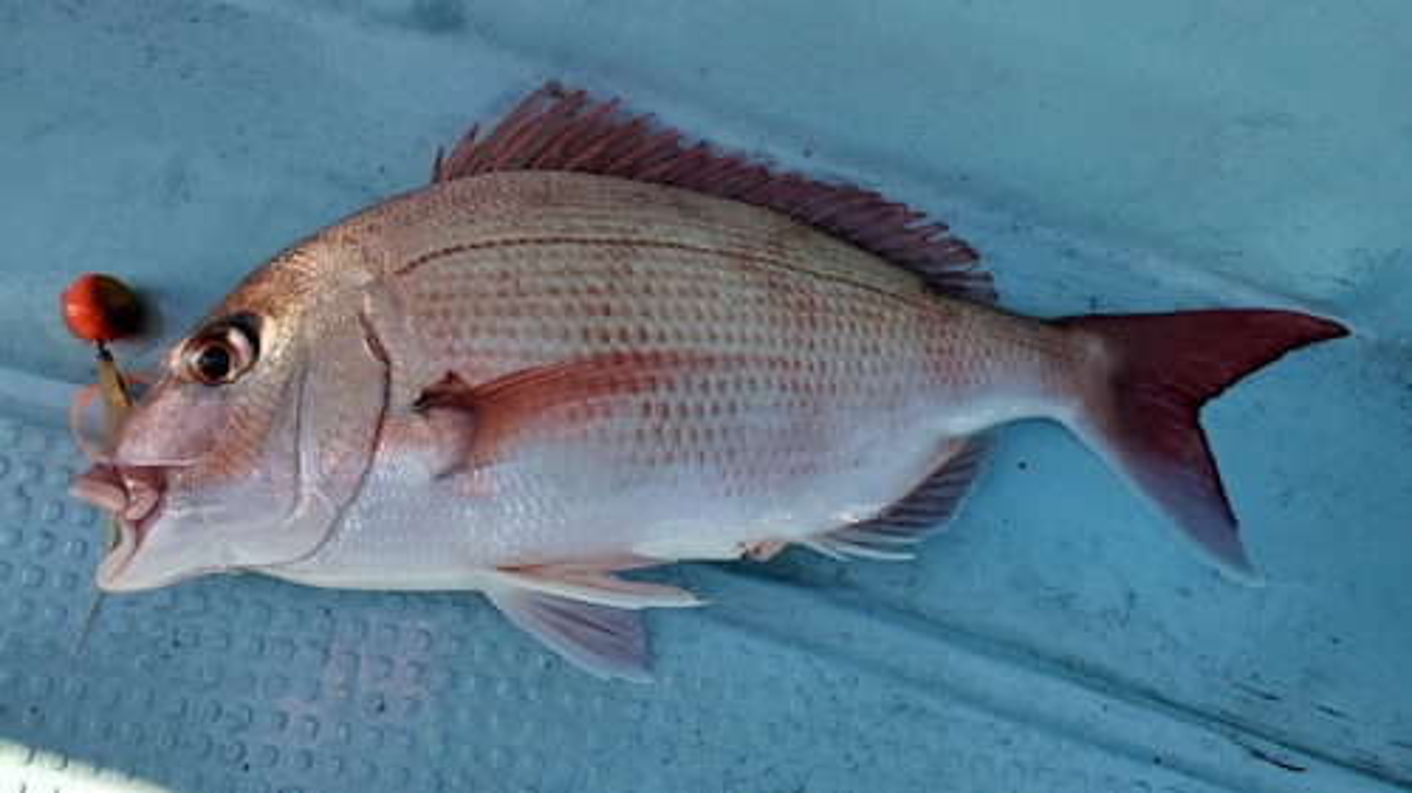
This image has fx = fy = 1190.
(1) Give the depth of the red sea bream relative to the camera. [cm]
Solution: Close to 35.6 cm.
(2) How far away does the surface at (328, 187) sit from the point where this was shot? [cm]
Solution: Maybe 43.4 cm.
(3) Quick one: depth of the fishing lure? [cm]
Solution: Approximately 40.0 cm.
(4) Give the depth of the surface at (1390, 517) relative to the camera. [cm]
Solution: I'd say 45.5 cm.
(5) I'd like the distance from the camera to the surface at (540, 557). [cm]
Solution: About 36.3 cm from the camera.
